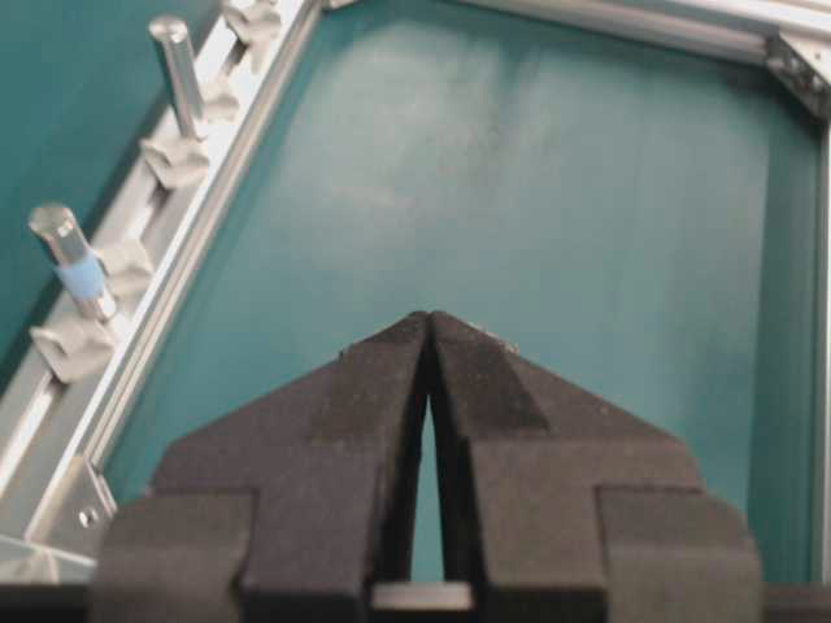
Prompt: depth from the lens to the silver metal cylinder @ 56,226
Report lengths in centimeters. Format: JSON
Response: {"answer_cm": 24.2}

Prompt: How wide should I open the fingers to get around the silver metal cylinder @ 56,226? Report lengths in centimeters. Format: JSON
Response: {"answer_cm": 1.3}

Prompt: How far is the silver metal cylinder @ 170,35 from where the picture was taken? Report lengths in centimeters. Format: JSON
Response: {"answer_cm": 28.2}

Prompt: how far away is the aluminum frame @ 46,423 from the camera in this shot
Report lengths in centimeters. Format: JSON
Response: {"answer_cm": 27.1}

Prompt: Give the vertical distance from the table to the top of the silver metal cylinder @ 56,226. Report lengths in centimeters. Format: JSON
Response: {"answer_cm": 7.3}

